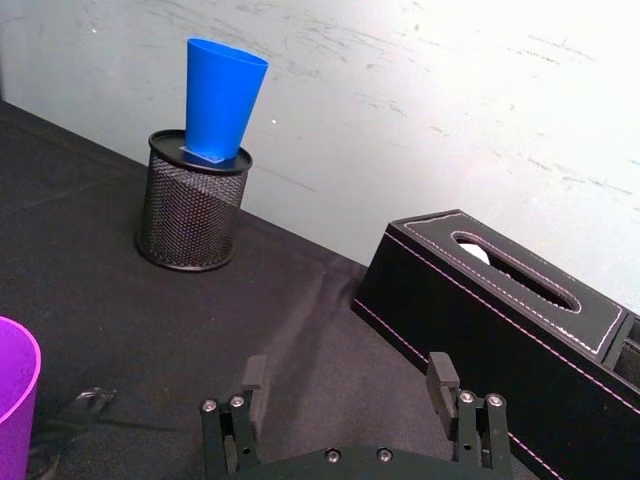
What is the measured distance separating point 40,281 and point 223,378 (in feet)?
0.498

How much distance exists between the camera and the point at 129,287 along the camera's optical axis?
303mm

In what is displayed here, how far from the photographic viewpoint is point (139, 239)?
349mm

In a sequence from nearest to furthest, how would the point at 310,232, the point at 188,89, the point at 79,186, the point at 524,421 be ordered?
the point at 524,421 < the point at 188,89 < the point at 79,186 < the point at 310,232

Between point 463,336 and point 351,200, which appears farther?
point 351,200

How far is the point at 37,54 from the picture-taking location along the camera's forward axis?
32.18 inches

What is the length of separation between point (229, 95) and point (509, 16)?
0.433m

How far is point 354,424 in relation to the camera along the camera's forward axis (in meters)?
0.260

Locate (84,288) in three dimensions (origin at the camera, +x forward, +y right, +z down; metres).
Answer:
(0.288, -0.173, 0.035)

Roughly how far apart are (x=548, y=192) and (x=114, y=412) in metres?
0.603

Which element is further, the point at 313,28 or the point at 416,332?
the point at 313,28

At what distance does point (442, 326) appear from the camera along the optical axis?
0.992ft

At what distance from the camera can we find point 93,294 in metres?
0.286

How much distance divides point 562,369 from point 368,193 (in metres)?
0.465

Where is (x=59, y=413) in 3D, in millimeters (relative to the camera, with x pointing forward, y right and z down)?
(208, -139, 92)

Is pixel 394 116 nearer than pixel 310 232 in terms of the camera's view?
Yes

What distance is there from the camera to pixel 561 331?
25.6 centimetres

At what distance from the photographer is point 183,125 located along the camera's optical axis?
0.757 m

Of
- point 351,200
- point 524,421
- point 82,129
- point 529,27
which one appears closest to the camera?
point 524,421

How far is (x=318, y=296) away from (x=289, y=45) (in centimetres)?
45.4

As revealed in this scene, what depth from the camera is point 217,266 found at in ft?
1.164

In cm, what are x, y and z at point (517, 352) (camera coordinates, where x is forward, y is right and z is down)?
(26.6, 13.5, 7.6)

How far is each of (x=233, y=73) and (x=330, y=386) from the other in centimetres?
23.7
